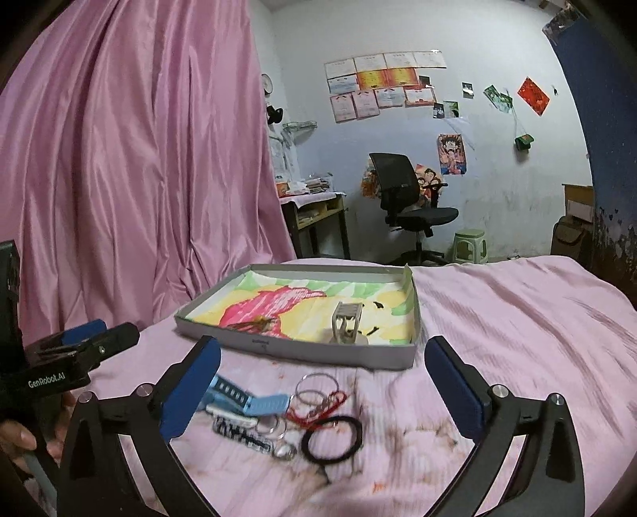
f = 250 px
the spot at (340, 195) camera range:
2.09 m
the spot at (482, 245) camera range:
1.68 m
the spot at (305, 178) camera range:
2.20 m
the spot at (306, 149) camera range:
2.10 m
the spot at (137, 380) camera range:
0.21 m
the spot at (399, 296) camera range:
0.40 m
distance the spot at (305, 178) to the spot at (340, 195):
0.39 m
true distance the spot at (137, 380) to the spot at (482, 245):
2.16 m
